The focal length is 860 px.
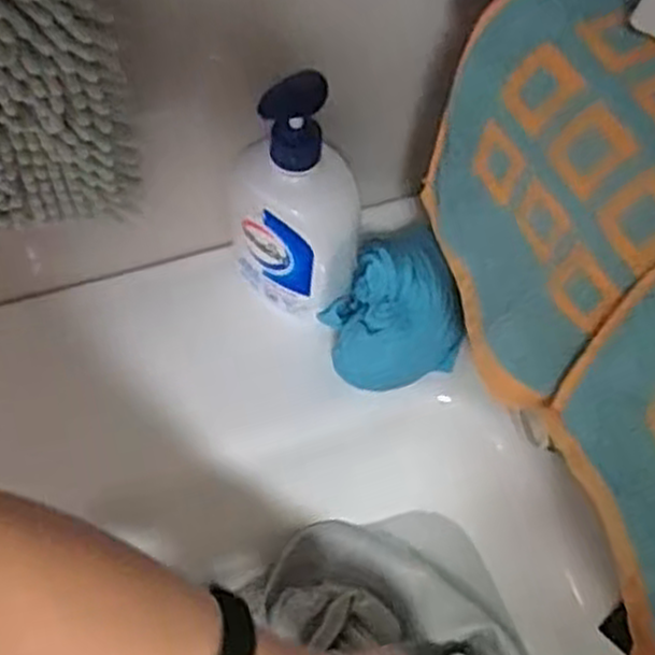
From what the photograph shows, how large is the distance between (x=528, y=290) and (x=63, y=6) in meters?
0.257

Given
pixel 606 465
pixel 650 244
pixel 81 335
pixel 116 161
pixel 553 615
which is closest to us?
pixel 650 244

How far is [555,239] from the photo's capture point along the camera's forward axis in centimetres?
39.9

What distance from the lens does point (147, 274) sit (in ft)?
2.083

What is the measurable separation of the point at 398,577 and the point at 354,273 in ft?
0.707

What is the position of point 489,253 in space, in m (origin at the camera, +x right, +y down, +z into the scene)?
(0.085, -0.039, 0.451)

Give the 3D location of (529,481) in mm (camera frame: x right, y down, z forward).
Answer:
(135, 102, 573)

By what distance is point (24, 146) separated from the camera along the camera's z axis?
0.433 m

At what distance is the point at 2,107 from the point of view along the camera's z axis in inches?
16.07

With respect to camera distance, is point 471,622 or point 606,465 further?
point 471,622

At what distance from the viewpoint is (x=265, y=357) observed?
64.9 centimetres

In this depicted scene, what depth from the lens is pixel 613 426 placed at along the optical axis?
0.391 metres

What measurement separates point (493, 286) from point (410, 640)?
0.269m

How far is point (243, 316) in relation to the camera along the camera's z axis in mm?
649

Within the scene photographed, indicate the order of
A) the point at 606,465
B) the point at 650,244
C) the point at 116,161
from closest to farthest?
the point at 650,244, the point at 606,465, the point at 116,161

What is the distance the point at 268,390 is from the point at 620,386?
0.318m

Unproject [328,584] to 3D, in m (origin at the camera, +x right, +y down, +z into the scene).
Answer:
(0.001, 0.179, 0.600)

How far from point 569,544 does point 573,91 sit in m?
0.301

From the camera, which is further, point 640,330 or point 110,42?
point 110,42

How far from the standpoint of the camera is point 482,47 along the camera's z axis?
42.3 centimetres

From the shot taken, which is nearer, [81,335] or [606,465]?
[606,465]

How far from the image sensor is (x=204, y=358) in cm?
64.2

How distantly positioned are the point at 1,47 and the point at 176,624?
0.269 m
